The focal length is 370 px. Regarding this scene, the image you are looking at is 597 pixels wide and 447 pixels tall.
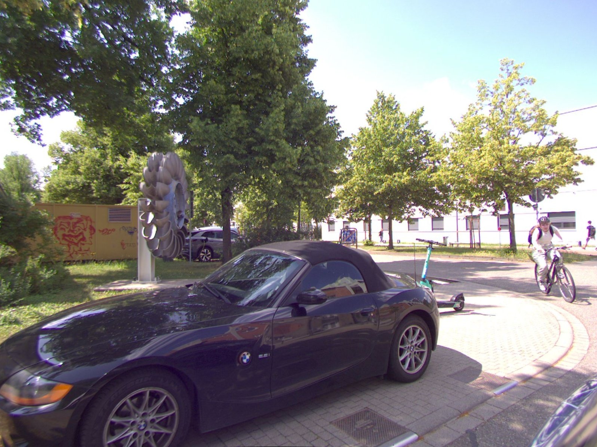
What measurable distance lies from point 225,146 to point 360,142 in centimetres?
1239

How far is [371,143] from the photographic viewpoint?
2417 cm

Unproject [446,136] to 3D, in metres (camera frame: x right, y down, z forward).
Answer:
(7.54, -4.32, 19.47)

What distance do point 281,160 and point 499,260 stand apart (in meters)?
11.4

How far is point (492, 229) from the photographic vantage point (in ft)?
124

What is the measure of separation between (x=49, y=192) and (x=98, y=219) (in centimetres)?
1562

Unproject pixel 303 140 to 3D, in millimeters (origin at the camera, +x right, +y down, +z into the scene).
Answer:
(147, -2450, 11368)

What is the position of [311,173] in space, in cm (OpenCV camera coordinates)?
(37, -137, 1060)

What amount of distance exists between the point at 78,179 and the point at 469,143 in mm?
25169

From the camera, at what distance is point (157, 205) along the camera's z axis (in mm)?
7548

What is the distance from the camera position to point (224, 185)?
11.8 metres

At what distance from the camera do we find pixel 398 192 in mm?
22192

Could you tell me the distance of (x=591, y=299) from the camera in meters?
7.70

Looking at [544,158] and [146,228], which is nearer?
[146,228]

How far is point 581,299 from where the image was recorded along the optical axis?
769 cm

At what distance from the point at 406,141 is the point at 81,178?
22326 millimetres

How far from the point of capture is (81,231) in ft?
52.8

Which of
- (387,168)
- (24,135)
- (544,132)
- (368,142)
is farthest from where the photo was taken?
(387,168)

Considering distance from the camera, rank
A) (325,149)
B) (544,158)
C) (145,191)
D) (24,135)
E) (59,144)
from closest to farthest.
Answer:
(145,191), (325,149), (544,158), (24,135), (59,144)

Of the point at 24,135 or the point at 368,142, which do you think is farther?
the point at 368,142

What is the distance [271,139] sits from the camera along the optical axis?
11.1 metres

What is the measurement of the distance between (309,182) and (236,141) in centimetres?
251

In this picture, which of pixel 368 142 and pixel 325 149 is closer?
pixel 325 149
